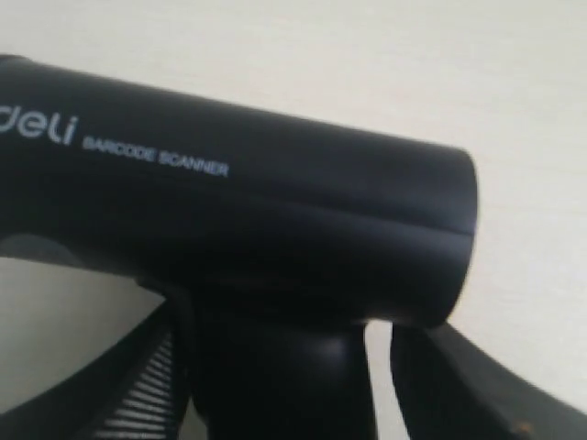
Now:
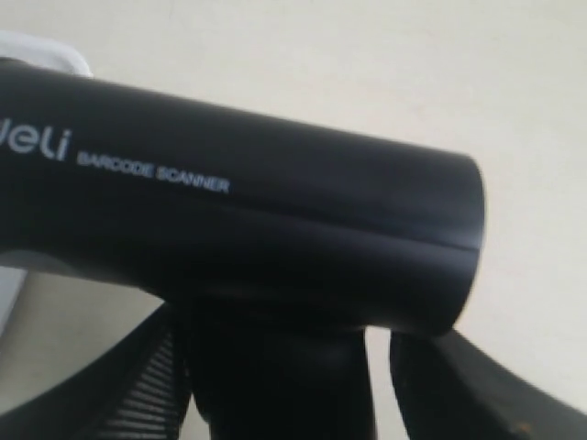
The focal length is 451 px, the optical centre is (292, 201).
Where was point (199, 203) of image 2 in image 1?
moved
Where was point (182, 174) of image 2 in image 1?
moved
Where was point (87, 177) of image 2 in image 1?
moved
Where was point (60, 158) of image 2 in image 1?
moved
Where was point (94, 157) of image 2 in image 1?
moved
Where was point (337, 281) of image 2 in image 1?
moved
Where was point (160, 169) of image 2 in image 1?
moved
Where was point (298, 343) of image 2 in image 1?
on the gripper
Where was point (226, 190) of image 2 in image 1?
moved
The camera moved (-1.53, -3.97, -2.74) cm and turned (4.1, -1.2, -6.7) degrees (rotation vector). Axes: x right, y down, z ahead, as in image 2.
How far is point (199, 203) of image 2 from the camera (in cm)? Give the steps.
Same point in image 1: it moved, so can't triangulate
Estimated depth: about 7.4 cm
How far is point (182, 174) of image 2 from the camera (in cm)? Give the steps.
Same point in image 1: it moved, so can't triangulate
Estimated depth: about 7.4 cm
